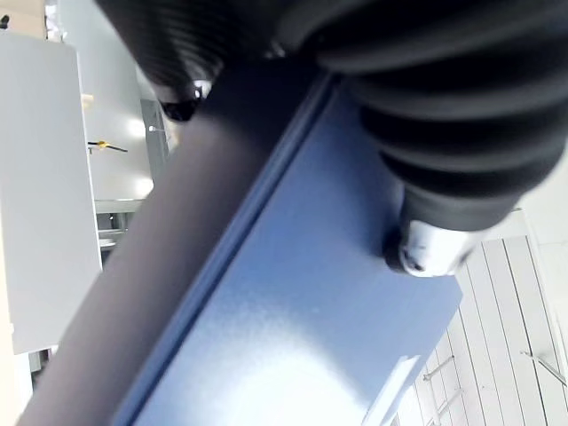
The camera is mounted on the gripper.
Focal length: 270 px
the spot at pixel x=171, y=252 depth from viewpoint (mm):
69
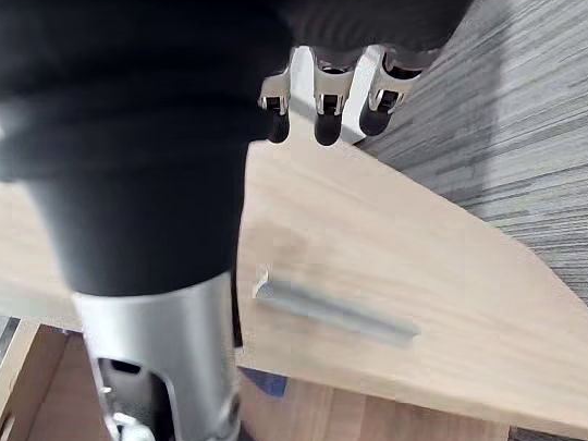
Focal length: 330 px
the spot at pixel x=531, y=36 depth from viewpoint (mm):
951
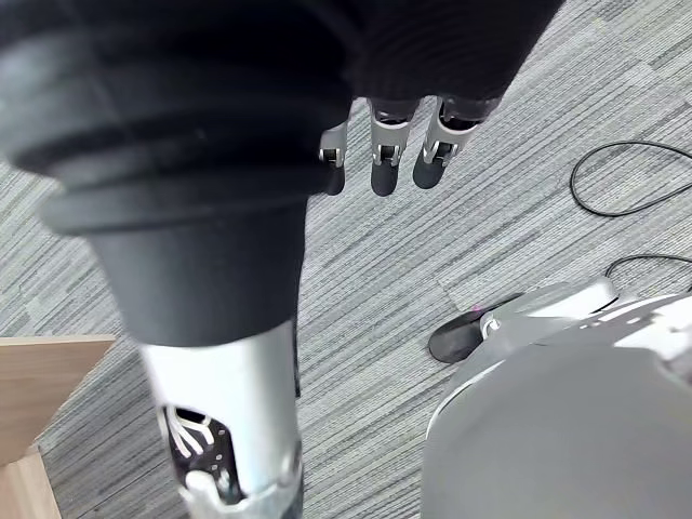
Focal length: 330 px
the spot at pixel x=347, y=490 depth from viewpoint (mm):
586
